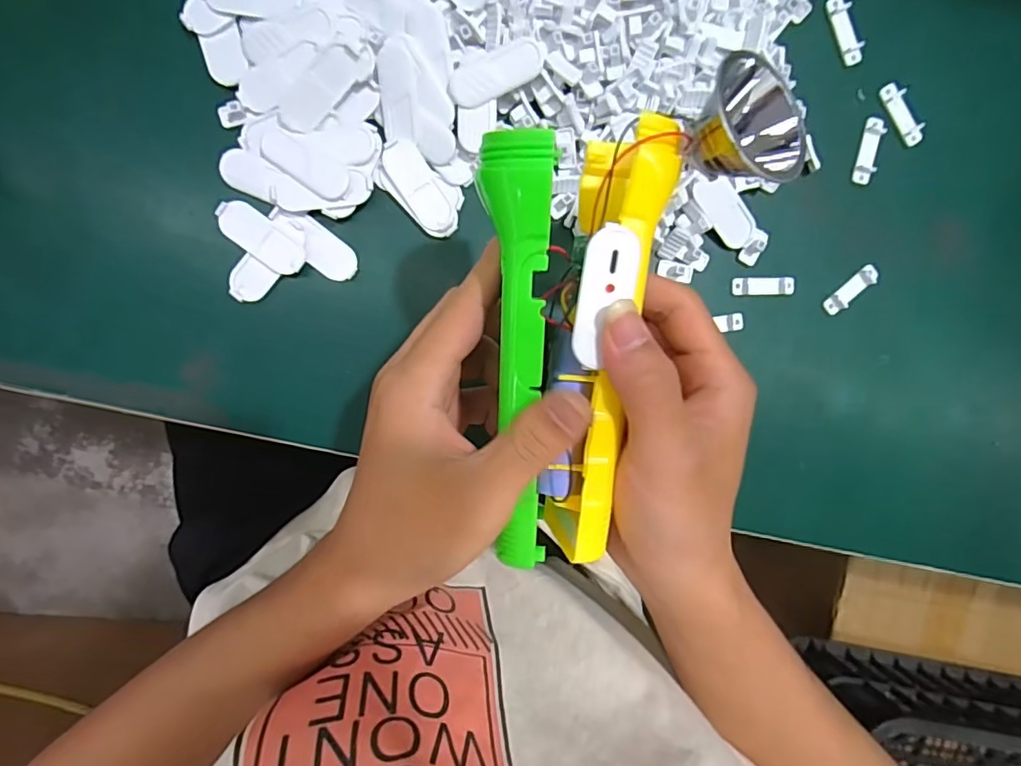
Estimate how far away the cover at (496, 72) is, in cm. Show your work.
Opposite edges: (450, 96), (544, 48)
True span ≈ 5.2 cm
Span in pixels = √((544 - 450)² + (96 - 48)²) = 106 px
Focal length ≈ 550 px
Distance from the camera = focal length · true span / span in pixels = 550 · 5.2 / 106 = 27.0 cm
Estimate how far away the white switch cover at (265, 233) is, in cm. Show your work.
Opposite edges: (218, 206), (302, 267)
True span ≈ 5.3 cm
Span in pixels = √((302 - 218)² + (267 - 206)²) = 104 px
Distance from the camera = focal length · true span / span in pixels = 550 · 5.3 / 104 = 28.0 cm
